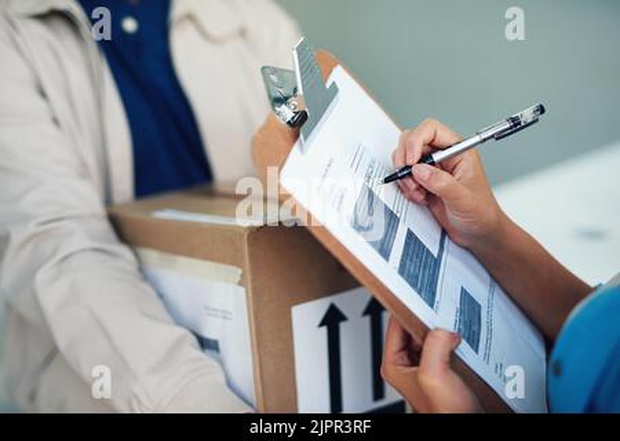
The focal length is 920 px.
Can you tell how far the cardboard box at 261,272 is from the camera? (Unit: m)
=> 0.799 metres.
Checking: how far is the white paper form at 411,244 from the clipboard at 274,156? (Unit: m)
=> 0.128 metres.
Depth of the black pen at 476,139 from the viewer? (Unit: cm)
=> 72.9 centimetres.
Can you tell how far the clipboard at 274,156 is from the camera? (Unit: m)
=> 0.669 metres.
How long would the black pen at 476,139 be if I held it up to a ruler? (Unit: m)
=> 0.139 metres.
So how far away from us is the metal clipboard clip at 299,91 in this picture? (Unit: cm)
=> 65.8 centimetres.
